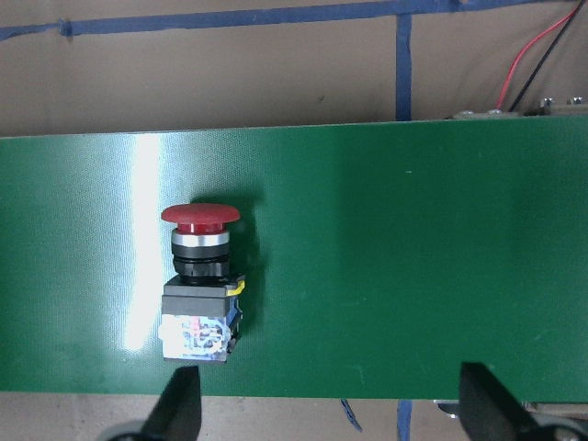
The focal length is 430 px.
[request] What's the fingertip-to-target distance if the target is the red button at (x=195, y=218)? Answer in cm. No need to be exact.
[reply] 10
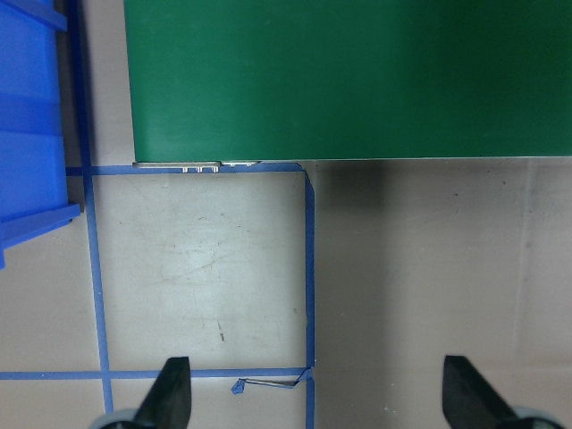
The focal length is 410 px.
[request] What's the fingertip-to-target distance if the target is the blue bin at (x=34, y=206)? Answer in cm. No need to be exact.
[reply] 34
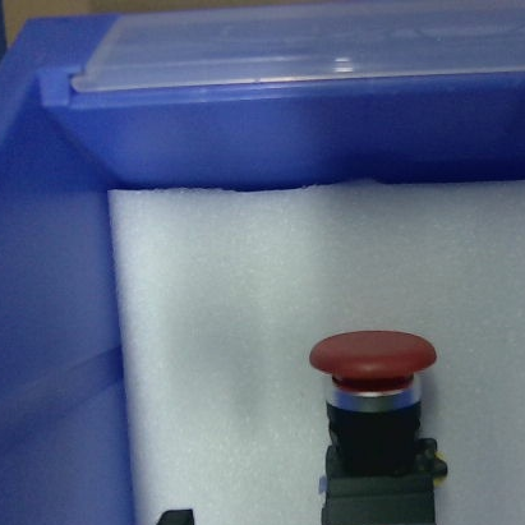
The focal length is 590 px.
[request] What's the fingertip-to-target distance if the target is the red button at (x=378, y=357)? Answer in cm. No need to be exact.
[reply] 4
